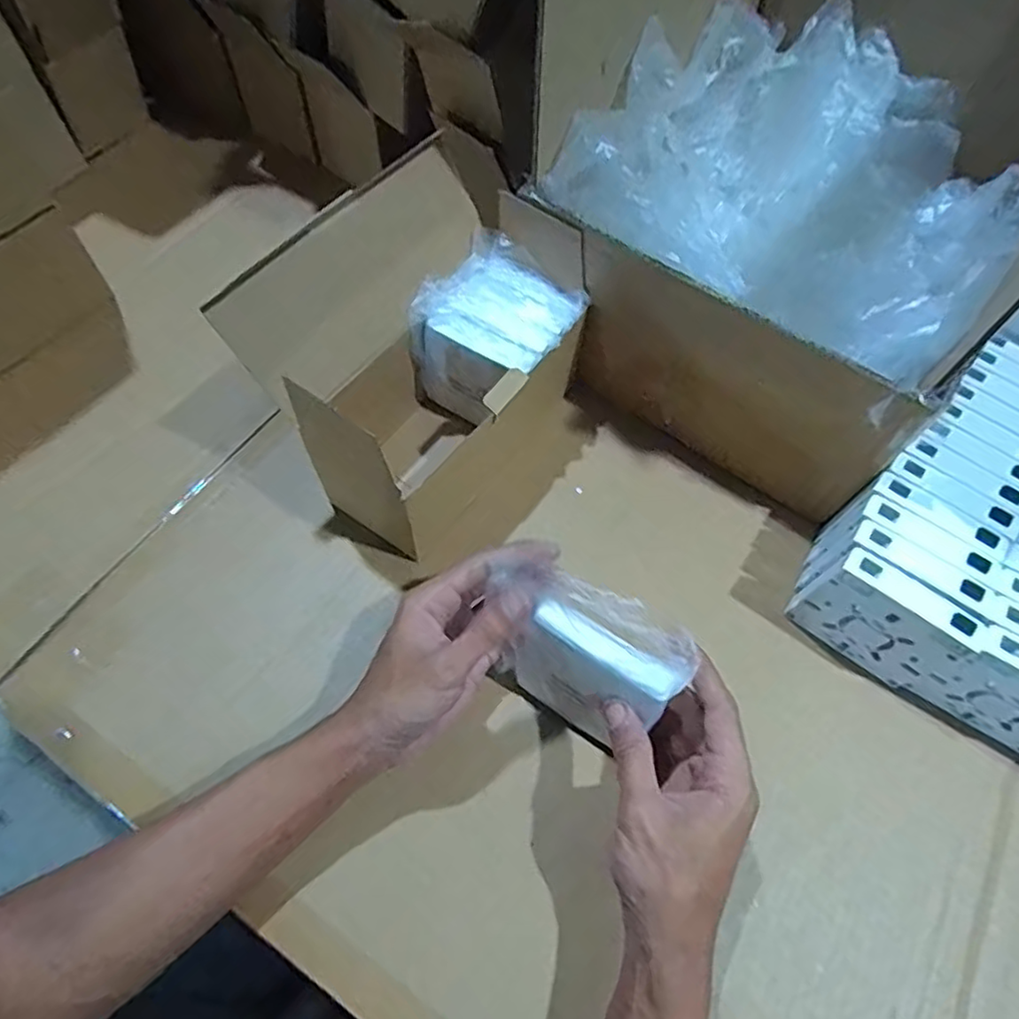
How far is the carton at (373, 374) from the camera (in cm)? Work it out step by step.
Opposite edges: (303, 446), (571, 228)
Physical size ≈ 25.1 cm
Size in the image = √((571 - 303)² + (446 - 228)²) = 345 px
Focal length ≈ 640 px
Distance = focal length × physical size / size in the image = 640 × 25.1 / 345 = 46.6 cm
